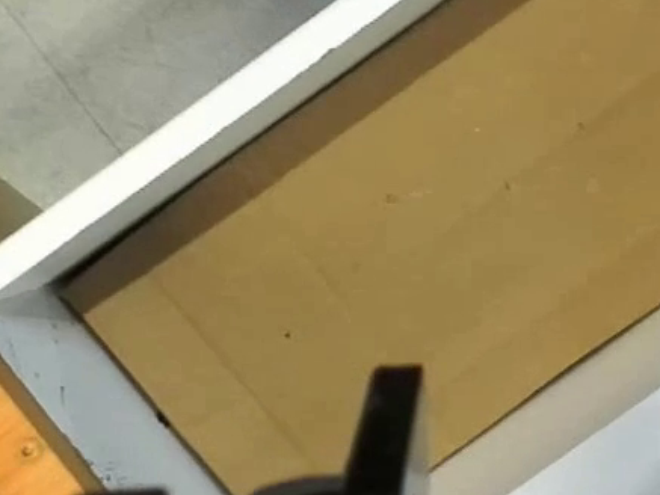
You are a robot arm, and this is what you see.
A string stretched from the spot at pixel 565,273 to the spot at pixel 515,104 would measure 2.8 inches.
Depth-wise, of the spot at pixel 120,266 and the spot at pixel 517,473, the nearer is the spot at pixel 517,473.
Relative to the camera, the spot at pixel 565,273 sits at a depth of 17.1 inches.
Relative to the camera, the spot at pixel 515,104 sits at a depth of 16.8 inches.
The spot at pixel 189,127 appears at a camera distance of 14.7 inches.
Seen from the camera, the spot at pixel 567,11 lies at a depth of 16.5 inches.
